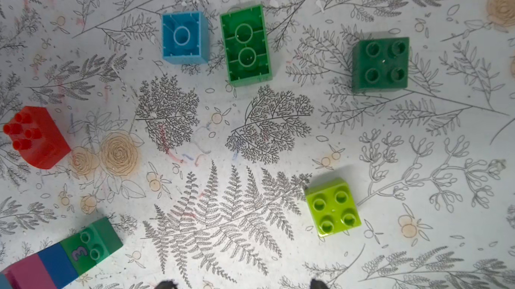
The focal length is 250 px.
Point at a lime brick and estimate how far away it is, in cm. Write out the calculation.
Location: (332, 208)
Edge pixels: (311, 214), (353, 200)
Apparent size = sqrt((353 - 311)^2 + (214 - 200)^2) = 44 px
True size ≈ 3.1 cm
Depth = focal length * true size / apparent size = 250 * 3.1 / 44 = 17.6 cm
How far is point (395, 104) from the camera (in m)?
0.191
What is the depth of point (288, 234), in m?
0.212
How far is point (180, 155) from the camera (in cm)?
22.4
